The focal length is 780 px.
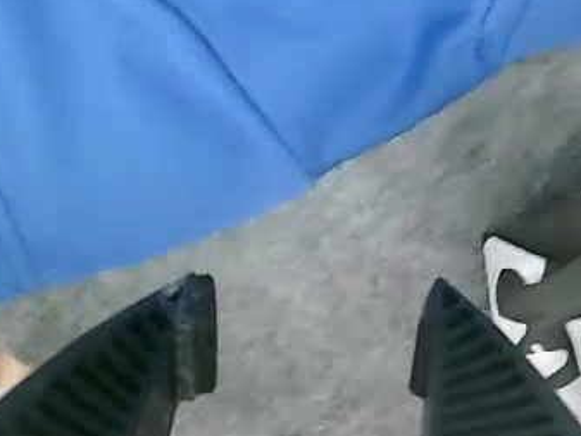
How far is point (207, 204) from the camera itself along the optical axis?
0.773 feet

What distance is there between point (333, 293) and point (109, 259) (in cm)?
7.2

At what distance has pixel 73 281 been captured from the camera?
9.44 inches

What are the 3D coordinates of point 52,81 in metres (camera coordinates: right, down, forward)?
(-0.067, -0.038, 0.215)

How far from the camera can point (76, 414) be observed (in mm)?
98

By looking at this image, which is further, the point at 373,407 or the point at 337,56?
the point at 373,407

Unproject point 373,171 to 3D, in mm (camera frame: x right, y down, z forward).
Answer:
(25, -14, 238)

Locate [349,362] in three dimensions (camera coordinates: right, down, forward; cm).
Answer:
(1.9, 4.8, 26.3)

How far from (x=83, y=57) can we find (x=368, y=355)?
0.434 feet

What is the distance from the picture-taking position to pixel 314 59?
222 mm

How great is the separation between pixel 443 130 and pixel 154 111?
8.6 centimetres

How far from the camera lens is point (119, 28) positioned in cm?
21.2

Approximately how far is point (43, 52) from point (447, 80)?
11.6 centimetres

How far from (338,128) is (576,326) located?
0.274 feet

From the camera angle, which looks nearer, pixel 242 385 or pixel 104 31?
pixel 104 31

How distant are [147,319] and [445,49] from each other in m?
0.139

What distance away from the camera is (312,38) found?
0.720 feet

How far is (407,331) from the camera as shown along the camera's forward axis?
10.29 inches

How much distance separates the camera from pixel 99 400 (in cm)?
10.2

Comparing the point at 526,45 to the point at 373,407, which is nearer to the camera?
the point at 526,45

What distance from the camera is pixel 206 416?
265 millimetres
